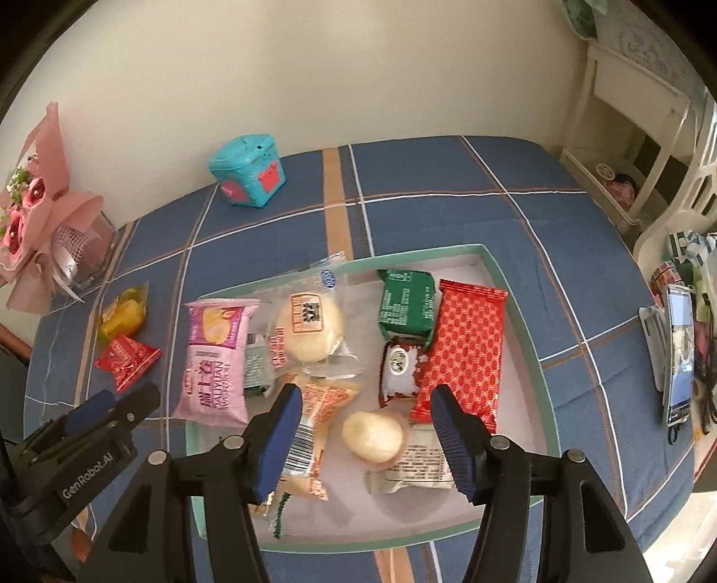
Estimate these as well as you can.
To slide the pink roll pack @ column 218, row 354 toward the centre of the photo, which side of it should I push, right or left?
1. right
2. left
2. left
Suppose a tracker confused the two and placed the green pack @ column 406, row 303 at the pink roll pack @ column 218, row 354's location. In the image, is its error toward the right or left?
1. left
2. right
1. left
